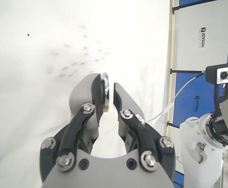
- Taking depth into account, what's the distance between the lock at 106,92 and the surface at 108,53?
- 4.8 inches
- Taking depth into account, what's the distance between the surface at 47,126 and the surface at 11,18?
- 5.1 inches
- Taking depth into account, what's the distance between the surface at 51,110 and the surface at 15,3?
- 4.9 inches
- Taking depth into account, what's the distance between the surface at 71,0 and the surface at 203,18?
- 125.3 inches
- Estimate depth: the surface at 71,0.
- 5.4 inches
